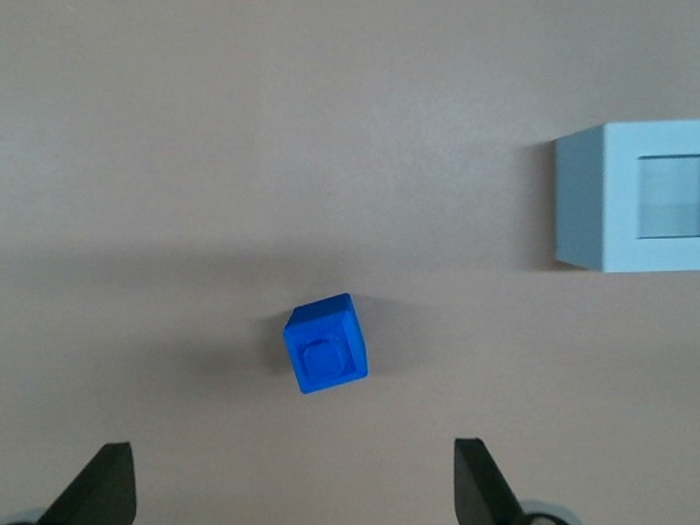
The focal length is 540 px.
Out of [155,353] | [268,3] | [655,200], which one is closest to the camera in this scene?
[655,200]

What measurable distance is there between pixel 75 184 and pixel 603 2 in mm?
412

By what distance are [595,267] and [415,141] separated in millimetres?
151

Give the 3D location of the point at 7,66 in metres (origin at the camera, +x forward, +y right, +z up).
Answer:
(0.390, -0.256, 0.147)

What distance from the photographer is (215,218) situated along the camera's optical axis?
1.324 feet

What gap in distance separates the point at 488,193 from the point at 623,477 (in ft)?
0.800

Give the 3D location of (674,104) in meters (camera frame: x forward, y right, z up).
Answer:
(0.395, 0.236, 0.115)

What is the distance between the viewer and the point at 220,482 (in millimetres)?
424

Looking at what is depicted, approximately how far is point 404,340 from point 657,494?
230mm

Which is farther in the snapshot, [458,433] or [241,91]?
[458,433]

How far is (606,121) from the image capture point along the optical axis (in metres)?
0.396

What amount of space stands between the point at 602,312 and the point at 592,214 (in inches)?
4.06

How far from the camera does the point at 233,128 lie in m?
0.396

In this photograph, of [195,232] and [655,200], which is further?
[195,232]

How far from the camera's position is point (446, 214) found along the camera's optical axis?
40.4 centimetres

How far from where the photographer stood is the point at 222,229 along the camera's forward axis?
40.5 cm

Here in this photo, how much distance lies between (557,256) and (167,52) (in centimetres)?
32.2

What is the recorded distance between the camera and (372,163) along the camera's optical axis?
40.0 cm

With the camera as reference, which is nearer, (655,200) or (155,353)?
(655,200)

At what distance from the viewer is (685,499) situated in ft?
1.394

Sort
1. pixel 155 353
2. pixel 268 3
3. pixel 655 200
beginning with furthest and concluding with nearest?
pixel 155 353 → pixel 268 3 → pixel 655 200

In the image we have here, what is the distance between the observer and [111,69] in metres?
0.390

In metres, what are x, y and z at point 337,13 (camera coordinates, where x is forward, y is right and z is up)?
(0.388, -0.009, 0.181)
